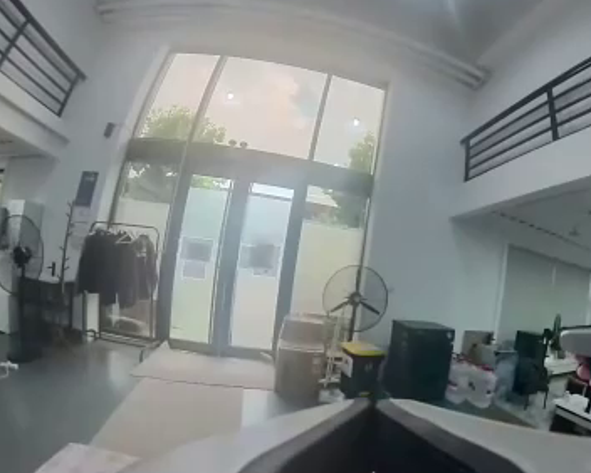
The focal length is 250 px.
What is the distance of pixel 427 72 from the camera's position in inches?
135.66

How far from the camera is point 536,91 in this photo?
185.8 cm

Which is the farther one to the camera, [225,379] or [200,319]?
[200,319]

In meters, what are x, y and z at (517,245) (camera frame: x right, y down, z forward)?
(3.542, 0.031, 3.070)

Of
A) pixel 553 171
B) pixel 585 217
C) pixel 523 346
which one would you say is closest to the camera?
pixel 553 171

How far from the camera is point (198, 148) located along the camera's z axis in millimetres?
3411

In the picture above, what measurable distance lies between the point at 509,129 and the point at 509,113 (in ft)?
0.78

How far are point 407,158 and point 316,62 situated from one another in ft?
6.63

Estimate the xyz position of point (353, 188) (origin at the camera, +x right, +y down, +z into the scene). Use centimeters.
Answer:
(77.5, -67.6, 344.0)

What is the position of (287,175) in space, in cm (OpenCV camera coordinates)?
(-11.3, -81.6, 344.8)

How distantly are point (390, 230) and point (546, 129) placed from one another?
7.093ft

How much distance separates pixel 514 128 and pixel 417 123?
1378 millimetres

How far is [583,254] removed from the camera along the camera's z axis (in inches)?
118.28

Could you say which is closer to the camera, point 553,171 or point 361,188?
point 553,171

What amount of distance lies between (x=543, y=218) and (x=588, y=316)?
10.059ft

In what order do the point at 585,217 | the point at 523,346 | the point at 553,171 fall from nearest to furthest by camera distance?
the point at 553,171, the point at 585,217, the point at 523,346

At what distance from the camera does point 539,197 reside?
1694mm

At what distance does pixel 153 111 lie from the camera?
3.40m

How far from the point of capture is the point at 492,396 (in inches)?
78.62

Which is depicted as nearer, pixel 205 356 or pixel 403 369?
pixel 403 369

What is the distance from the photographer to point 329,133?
3529 millimetres

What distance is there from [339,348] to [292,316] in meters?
0.73

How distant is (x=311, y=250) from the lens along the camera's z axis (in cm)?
333.2
